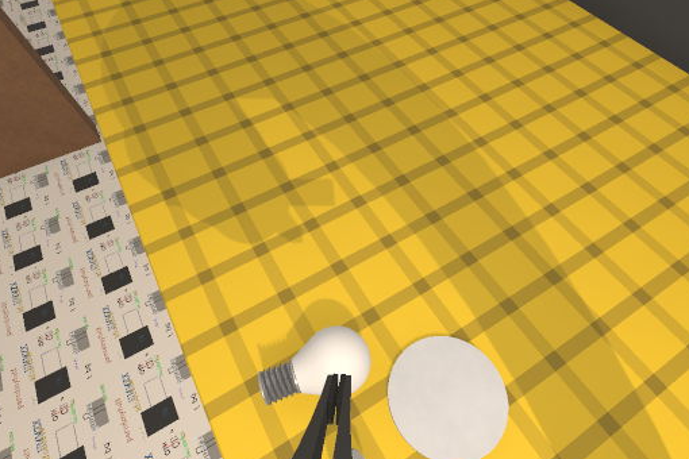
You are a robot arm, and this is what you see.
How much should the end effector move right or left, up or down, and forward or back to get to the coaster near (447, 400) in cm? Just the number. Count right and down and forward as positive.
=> [7.4, 7.6, 13.4]
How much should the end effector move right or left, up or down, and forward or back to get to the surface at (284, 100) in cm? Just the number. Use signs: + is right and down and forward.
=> [-9.4, -21.5, 32.1]
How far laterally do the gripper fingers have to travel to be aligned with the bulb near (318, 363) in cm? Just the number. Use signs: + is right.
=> -2.3
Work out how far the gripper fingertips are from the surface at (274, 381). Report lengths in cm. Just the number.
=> 13.1
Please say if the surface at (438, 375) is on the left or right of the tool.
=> right
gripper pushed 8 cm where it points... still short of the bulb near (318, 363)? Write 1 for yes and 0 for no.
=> 1
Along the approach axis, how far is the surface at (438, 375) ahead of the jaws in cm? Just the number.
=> 14.4
